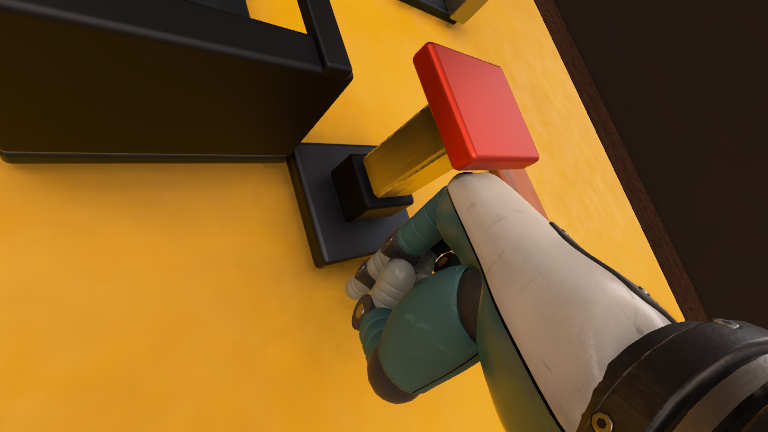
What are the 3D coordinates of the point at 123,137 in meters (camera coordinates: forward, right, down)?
(0.140, -0.108, -0.033)

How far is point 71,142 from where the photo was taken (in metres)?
0.133

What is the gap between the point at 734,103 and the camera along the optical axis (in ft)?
11.274

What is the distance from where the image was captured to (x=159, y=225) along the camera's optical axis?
0.525 ft

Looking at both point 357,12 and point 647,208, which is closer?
point 357,12

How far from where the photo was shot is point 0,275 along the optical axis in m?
0.124

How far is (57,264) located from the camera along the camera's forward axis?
0.439 feet

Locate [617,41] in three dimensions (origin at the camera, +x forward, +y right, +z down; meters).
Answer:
(4.105, 2.855, -2.133)

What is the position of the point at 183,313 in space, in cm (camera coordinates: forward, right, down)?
(15.4, -9.2, 4.5)

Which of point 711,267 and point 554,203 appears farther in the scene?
point 711,267

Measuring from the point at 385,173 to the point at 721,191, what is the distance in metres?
4.945

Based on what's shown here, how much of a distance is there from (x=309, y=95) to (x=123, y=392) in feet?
0.470

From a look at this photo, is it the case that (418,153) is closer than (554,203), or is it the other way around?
(418,153)

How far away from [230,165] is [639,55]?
522.7 cm

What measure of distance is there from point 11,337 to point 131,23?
118mm

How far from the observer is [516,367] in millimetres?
72

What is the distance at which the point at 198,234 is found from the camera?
16.9cm

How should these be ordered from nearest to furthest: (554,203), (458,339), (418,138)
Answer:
(458,339), (418,138), (554,203)

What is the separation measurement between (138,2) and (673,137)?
16.657 ft

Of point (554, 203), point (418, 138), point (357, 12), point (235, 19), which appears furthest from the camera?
point (554, 203)

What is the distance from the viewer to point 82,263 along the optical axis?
5.45 inches

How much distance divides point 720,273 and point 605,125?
2.010 meters

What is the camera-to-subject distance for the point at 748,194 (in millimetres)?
3430
